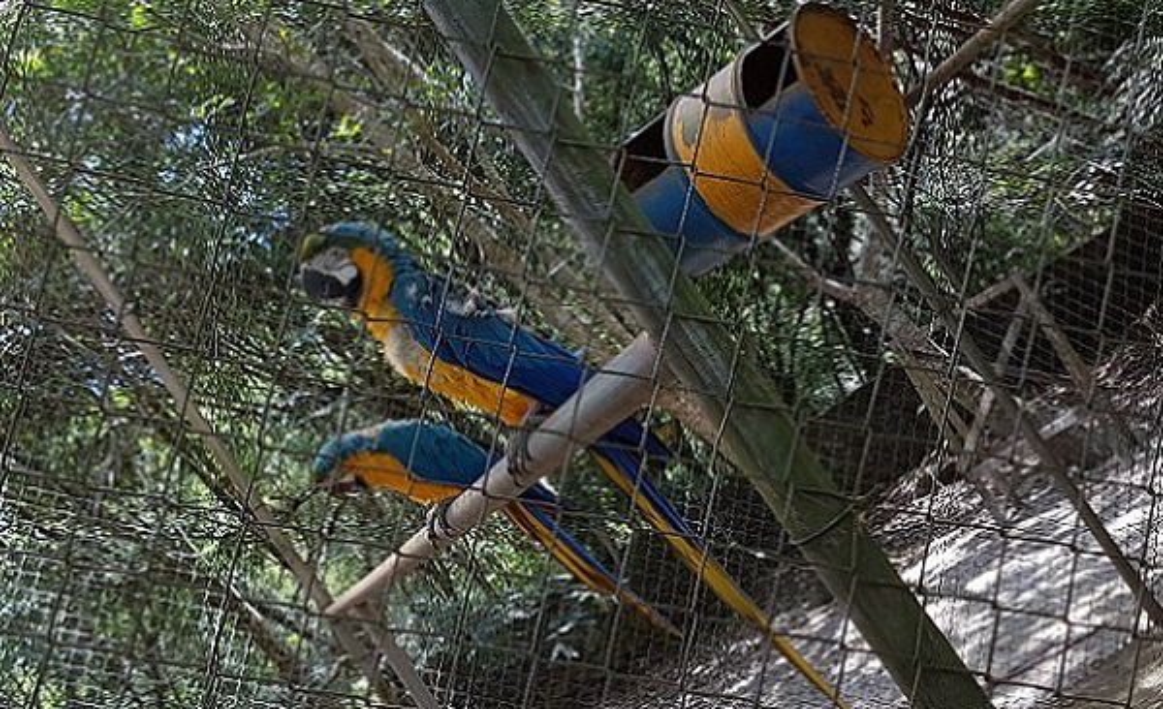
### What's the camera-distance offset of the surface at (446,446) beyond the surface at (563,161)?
1.6 ft

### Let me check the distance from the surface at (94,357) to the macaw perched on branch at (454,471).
1.6 ft

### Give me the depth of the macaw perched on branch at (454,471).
10.0 ft

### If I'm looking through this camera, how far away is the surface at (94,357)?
9.7 ft

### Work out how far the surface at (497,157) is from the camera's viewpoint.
10.2 ft

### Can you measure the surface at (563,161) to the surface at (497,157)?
1.7 ft

